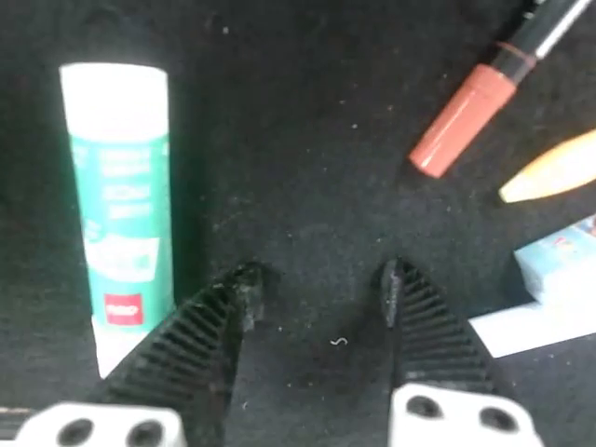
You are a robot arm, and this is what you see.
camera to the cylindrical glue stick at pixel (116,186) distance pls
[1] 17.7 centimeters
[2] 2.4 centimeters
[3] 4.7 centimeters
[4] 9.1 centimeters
4
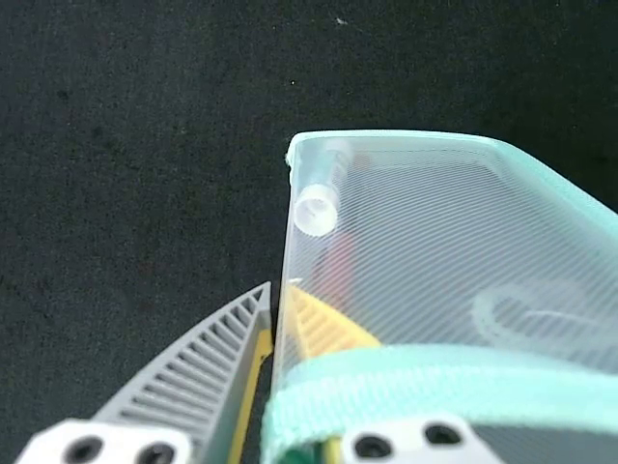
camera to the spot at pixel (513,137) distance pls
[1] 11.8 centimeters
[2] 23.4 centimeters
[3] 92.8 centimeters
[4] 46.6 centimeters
2
